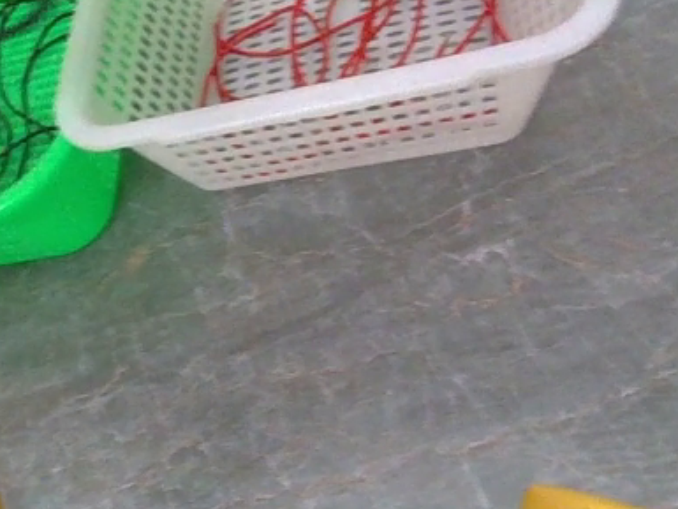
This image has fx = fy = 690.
The surface at x=240, y=73 and the surface at x=573, y=280 are 0.250m apart.
The estimated distance from the surface at x=555, y=162 to the surface at x=173, y=372 is 0.233m.
Between the surface at x=240, y=73 and the surface at x=590, y=199, the one closer to the camera is the surface at x=590, y=199.
The estimated distance from the surface at x=599, y=162 to the surface at x=530, y=402 is 0.134m.
The camera is separated from the surface at x=599, y=162 by 0.372m.
Looking through the camera, the surface at x=555, y=162 is about 0.378m away.
From the lens, the surface at x=573, y=280 is about 0.344m away.
